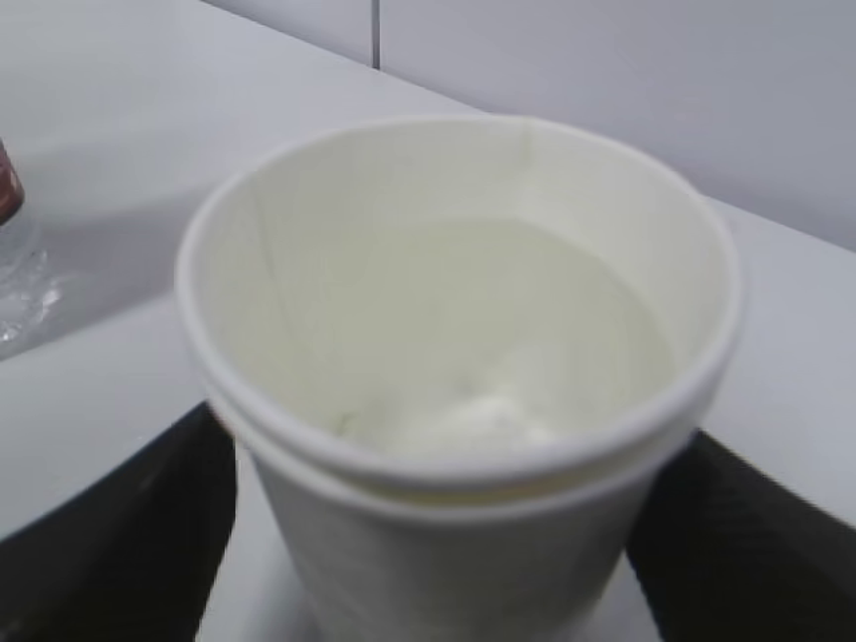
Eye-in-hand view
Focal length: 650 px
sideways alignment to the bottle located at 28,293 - 12.3 cm left.
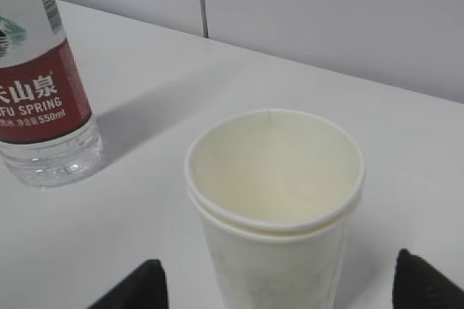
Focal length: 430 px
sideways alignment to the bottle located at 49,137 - 14.1 cm left.
